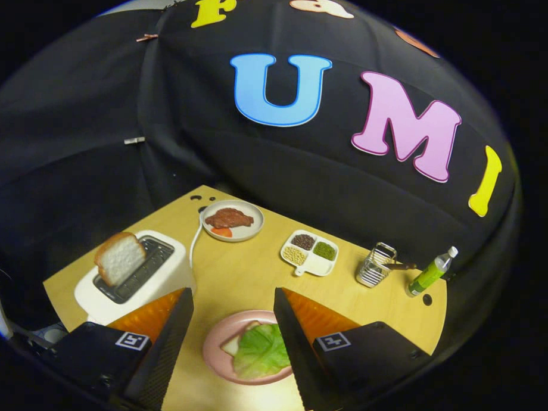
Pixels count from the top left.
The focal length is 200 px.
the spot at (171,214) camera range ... 24 in.
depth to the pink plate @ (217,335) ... 11 in.
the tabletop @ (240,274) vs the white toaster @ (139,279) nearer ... The white toaster.
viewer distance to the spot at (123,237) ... 9 in.
